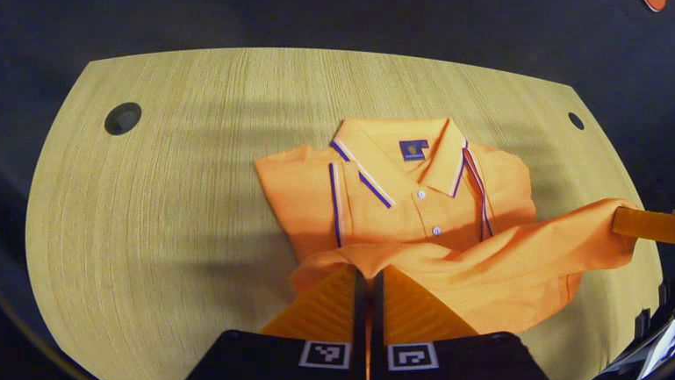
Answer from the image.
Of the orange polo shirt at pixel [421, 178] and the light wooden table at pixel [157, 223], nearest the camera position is the light wooden table.
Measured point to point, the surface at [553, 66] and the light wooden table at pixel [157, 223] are 748 mm apart.
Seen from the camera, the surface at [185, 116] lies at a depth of 314 mm.
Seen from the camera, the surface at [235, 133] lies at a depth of 315 mm.
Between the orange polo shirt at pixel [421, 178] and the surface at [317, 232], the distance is 137 mm.
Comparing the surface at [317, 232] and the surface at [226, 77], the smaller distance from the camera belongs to the surface at [317, 232].
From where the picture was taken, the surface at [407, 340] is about 85 mm away.
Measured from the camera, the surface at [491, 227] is 295 mm away.
